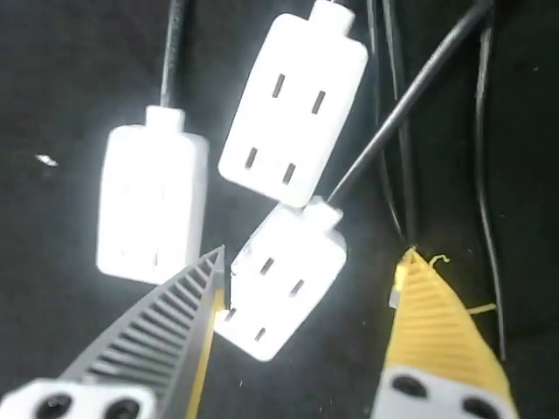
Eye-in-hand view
How far is the spot at pixel (341,321) from where the picture was taken?
(1) 14.3cm
(2) 28.3cm
(3) 7.2cm
(1)
How far is the spot at pixel (158,136) away from the spot at pixel (492,105)?
(1) 10.1cm
(2) 71.9cm
(3) 19.5cm
(4) 37.4cm
(1)
What distance is the spot at pixel (148,27) from the camera at?
(1) 4.0cm
(2) 7.3cm
(3) 13.1cm
(4) 23.5cm
(3)
Depth estimate for the spot at pixel (445,108), please.
(1) 6.2cm
(2) 12.1cm
(2)
